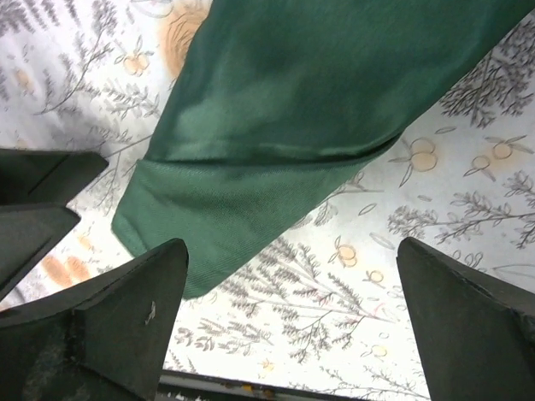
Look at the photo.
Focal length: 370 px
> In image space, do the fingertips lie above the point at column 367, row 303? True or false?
True
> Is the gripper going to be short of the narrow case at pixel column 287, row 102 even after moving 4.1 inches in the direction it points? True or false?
False
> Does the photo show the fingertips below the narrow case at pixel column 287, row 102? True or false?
True
